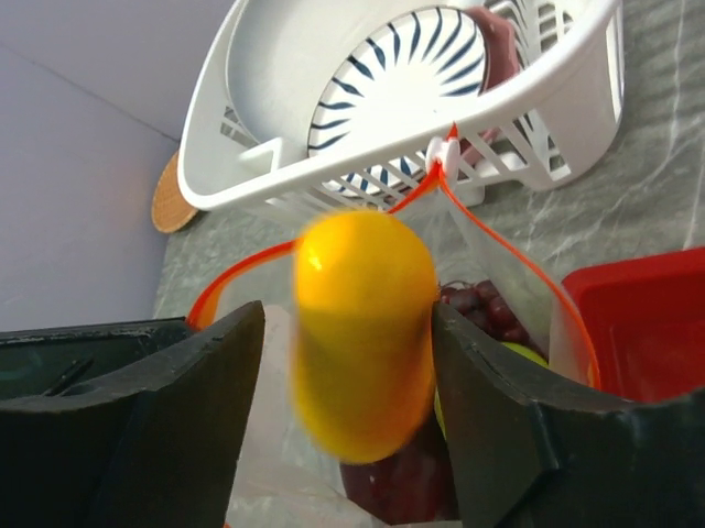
the yellow-orange mango located at (364,341) z-depth	14.3 centimetres
point-to-point distance the yellow-orange mango located at (364,341)–the striped plate located at (408,77)	34.3 centimetres
the dark purple grapes located at (474,304) distance from viewpoint	29.5 centimetres
point (227,44) depth from viewpoint	47.1 centimetres
distance the dark purple grapes located at (474,304) to point (227,44)	39.0 centimetres
viewer distance to the striped plate located at (408,77)	41.5 centimetres
the orange zipper located at (226,283) distance to camera	17.2 centimetres
camera proximity point (172,135) vs point (116,349)	point (116,349)
